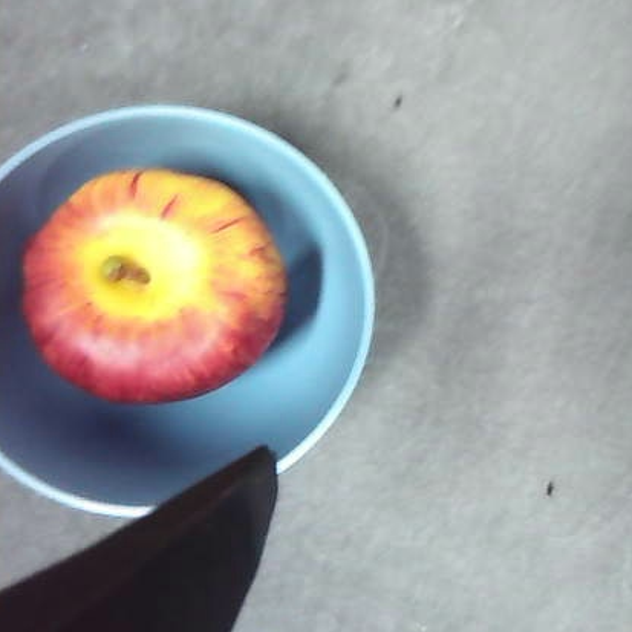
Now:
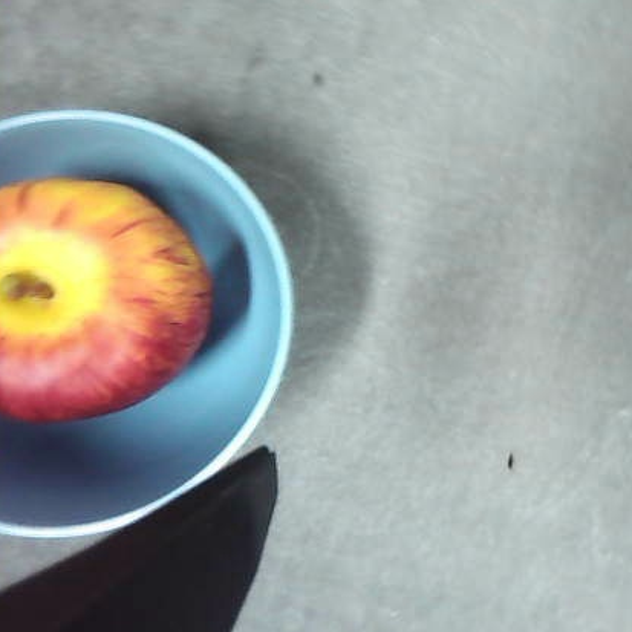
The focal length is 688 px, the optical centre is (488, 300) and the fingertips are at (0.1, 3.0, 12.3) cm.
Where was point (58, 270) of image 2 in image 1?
[159, 257]
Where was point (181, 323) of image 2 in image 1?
[265, 320]
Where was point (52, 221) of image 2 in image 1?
[161, 210]
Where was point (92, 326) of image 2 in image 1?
[187, 315]
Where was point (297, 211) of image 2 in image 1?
[369, 224]
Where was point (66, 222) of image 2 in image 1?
[173, 213]
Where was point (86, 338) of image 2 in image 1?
[180, 326]
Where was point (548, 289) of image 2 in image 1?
[600, 324]
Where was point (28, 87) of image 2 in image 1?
[122, 81]
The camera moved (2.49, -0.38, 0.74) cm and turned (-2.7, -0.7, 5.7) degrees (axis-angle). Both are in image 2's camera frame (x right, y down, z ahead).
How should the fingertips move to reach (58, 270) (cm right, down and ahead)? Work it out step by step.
Same point in image 1: (159, 257)
Lens distortion: small
Without the rotation = (159, 257) rotated by (2.7, 0.7, -5.7) degrees = (164, 257)
Parallax in x = 164 - 58 = 106 px
Pixels from centre = 164 - 488 = -324 px
Depth = (focal length * move right - pixels from centre * move ahead) / parallax = (688 * 2.49 - (-324) * 0.74) / 106 = (1713.12 - (-239.76)) / 106 = 1952.88 / 106 = 18.4 cm
Right of the camera = (x - centre x) * depth / focal length = (58 - 488) * 18.4 / 688 = -11.5 cm
Down from the camera = (y - centre y) * depth / focal length = (270 - 300) * 18.4 / 688 = -0.8 cm
Offset = (right, down, depth) - fingertips = (-11.5, -0.8, 18.4) - (0.1, 3.0, 12.3) = (-11.6, -3.8, 6.1) cm
Between the fingers? no
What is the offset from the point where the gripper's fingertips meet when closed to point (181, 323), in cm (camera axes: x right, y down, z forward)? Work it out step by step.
Same point in image 1: (265, 320)
Lens distortion: small
Without the rotation = (265, 320) rotated by (2.7, 0.7, -5.7) degrees = (276, 309)
Parallax in x = 276 - 181 = 95 px
Pixels from centre = 276 - 488 = -212 px
Depth = (focal length * move right - pixels from centre * move ahead) / parallax = (688 * 2.49 - (-212) * 0.74) / 95 = (1713.12 - (-156.88)) / 95 = 1870 / 95 = 19.7 cm
Right of the camera = (x - centre x) * depth / focal length = (181 - 488) * 19.7 / 688 = -8.8 cm
Down from the camera = (y - centre y) * depth / focal length = (323 - 300) * 19.7 / 688 = 0.7 cm
Offset = (right, down, depth) - fingertips = (-8.8, 0.7, 19.7) - (0.1, 3.0, 12.3) = (-8.9, -2.3, 7.4) cm
Between the fingers? no
